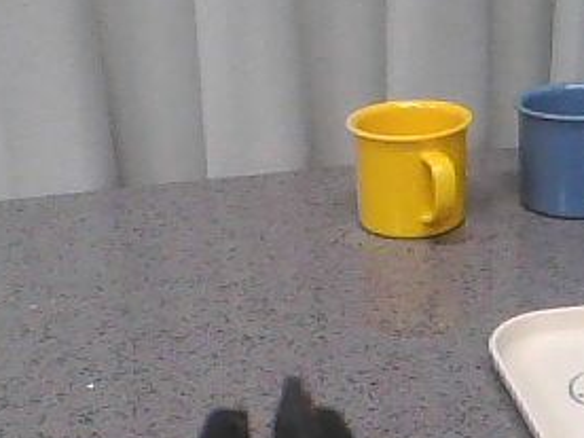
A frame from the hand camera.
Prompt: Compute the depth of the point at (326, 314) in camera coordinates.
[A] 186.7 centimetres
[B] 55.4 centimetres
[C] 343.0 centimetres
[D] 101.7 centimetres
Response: B

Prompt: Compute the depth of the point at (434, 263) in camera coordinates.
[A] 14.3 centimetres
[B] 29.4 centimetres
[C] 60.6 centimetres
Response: C

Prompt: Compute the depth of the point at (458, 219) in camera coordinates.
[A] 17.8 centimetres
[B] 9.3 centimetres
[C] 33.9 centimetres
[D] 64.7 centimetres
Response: D

